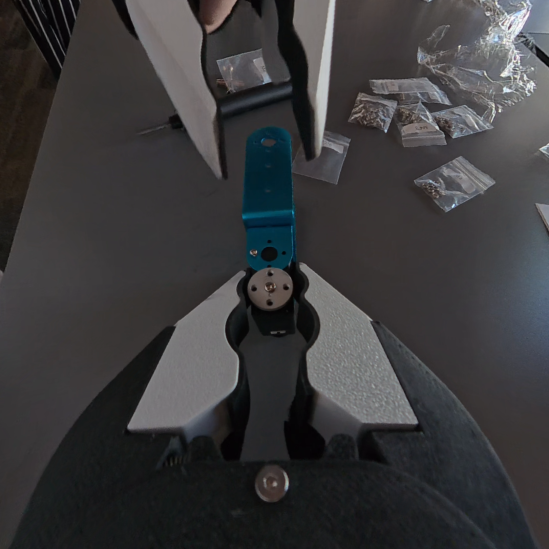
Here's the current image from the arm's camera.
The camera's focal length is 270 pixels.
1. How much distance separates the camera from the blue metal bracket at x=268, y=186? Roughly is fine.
0.14 meters
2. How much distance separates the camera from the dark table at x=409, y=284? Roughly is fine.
0.19 meters
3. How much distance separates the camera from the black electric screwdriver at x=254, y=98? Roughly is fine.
0.26 meters
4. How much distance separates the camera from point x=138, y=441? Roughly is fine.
0.06 meters
